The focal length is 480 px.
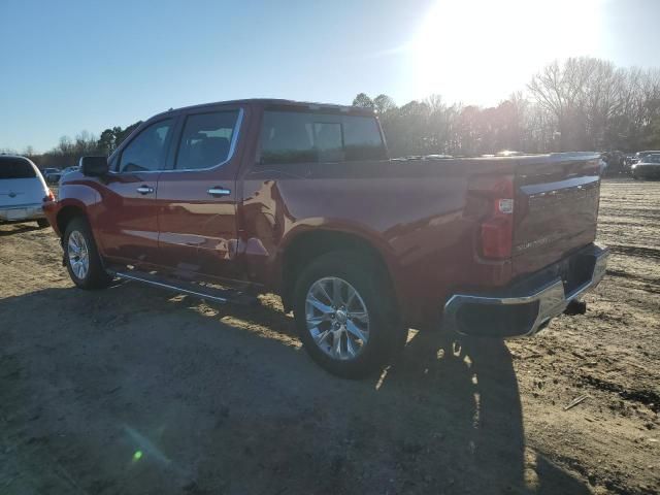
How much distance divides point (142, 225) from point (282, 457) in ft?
10.3

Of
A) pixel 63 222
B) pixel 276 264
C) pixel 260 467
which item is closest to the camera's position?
pixel 260 467

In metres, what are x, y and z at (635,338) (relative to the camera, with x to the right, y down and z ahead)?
(2.56, 0.76, 4.04)

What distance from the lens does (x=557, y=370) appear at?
11.8 ft

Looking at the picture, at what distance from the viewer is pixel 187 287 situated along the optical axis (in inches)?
175

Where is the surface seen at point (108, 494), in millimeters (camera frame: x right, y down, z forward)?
(-1099, 1227, 2398)

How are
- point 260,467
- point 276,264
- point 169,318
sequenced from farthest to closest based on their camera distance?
point 169,318 > point 276,264 > point 260,467

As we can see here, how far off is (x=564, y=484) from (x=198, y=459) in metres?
1.91

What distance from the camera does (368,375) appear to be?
3434mm

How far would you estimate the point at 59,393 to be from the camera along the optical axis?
3.43 metres

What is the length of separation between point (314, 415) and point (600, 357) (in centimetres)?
230

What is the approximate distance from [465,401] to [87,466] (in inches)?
90.3

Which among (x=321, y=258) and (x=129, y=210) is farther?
(x=129, y=210)

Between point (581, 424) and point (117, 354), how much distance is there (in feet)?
11.6

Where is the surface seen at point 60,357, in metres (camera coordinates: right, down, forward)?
(-2.26, 0.92, 4.05)

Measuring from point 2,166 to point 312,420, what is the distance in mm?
11078

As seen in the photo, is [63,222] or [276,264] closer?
[276,264]

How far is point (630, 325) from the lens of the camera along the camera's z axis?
4340 millimetres

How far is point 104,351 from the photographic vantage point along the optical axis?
4176 mm

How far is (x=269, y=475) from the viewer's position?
2508 mm

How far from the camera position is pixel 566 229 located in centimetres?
333

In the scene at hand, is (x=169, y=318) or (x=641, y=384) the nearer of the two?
(x=641, y=384)

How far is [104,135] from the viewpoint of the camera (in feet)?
251
